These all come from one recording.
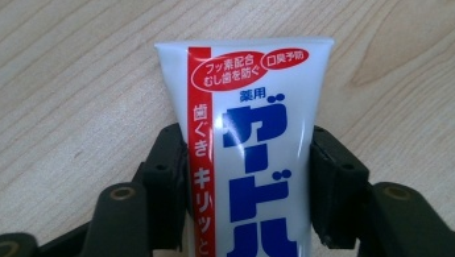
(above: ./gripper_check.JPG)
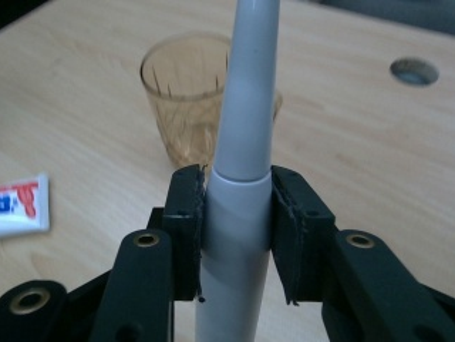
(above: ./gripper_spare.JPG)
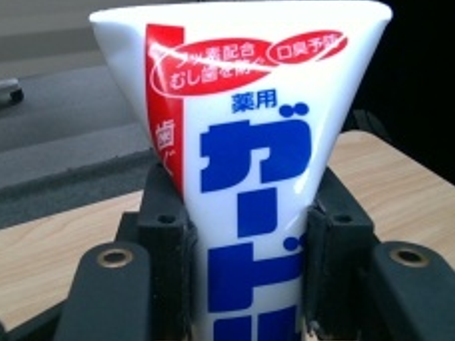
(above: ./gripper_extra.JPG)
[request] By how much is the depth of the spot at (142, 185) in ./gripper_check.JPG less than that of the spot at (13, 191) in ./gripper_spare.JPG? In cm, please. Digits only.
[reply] 19.6
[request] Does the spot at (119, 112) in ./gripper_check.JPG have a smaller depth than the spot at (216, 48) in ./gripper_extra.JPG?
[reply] no
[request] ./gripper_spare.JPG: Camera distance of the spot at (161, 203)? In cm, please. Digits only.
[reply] 27.5
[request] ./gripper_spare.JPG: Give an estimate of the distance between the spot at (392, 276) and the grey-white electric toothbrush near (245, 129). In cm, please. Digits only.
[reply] 4.5
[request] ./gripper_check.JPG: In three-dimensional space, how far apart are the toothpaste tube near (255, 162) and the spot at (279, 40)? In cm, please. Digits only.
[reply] 4.6
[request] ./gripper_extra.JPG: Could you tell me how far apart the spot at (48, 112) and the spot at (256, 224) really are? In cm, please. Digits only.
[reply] 166.0
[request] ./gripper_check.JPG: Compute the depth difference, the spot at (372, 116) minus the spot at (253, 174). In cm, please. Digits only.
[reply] 3.2
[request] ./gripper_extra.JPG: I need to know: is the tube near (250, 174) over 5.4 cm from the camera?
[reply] yes
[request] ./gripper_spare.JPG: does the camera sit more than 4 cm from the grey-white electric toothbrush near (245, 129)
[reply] yes
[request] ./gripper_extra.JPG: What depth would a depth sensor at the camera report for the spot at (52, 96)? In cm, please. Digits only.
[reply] 167.6
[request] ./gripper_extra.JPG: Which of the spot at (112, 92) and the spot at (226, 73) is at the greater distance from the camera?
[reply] spot at (112, 92)
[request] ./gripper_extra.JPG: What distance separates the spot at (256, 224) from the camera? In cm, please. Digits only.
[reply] 8.5
